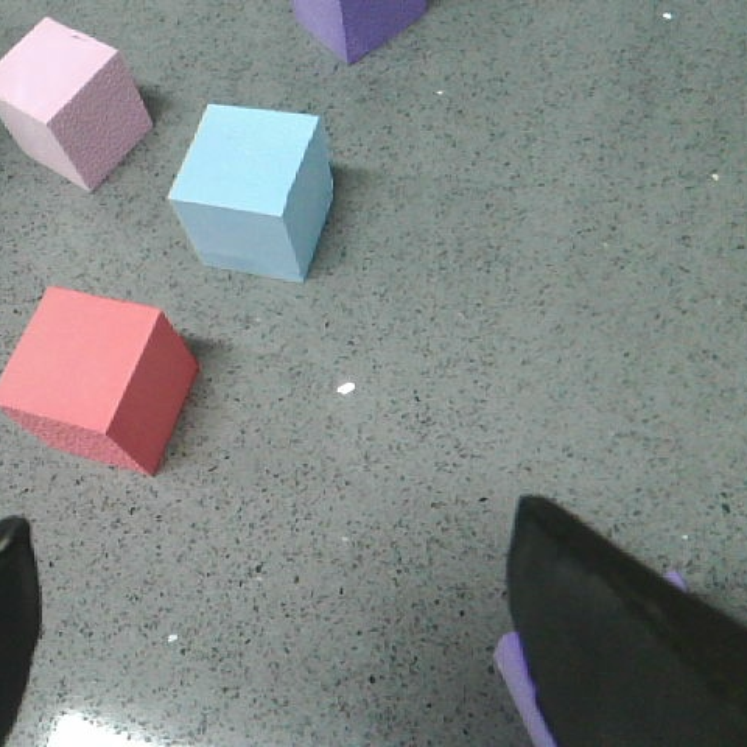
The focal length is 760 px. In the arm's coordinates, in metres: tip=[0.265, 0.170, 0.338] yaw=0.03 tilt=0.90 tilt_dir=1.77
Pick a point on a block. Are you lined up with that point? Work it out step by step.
Block: pixel (61, 92)
Spot straight below the gripper: (410, 711)
Gap right in the image ≈ -0.149 m
Gap up in the image ≈ 0.305 m
Image right, in the arm's axes = (cos(yaw), sin(yaw)) = (cos(0.03), sin(0.03)) = (1.000, 0.030)
Image up, in the arm's axes = (-sin(yaw), cos(yaw)) = (-0.030, 1.000)
Move = gap right × image right + gap up × image up = -0.149 × (1.000, 0.030) + 0.305 × (-0.030, 1.000) = (-0.158, 0.301) m
Goal = tip + move = (0.265, 0.170) + (-0.158, 0.301) = (0.107, 0.471) m
Distance to move = √((-0.158)² + 0.301²) = 0.340 m
Lined up (within 0.02 m)? 0.340 ≥ 0.02, so no
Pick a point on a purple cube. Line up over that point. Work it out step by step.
Purple cube: pixel (352, 27)
Spot straight below the gripper: (410, 711)
Gap right in the image ≈ 0.008 m (measured in the arm's xy plane; from this camera angle, the point appears left of the landing spot)
Gap up in the image ≈ 0.356 m
Image right, in the arm's axes = (cos(yaw), sin(yaw)) = (cos(0.03), sin(0.03)) = (1.000, 0.030)
Image up, in the arm's axes = (-sin(yaw), cos(yaw)) = (-0.030, 1.000)
Move = gap right × image right + gap up × image up = 0.008 × (1.000, 0.030) + 0.356 × (-0.030, 1.000) = (-0.003, 0.356) m
Goal = tip + move = (0.265, 0.170) + (-0.003, 0.356) = (0.262, 0.526) m
Distance to move = √((-0.003)² + 0.356²) = 0.356 m
Lined up already (within 0.02 m)? 0.356 ≥ 0.02, so no
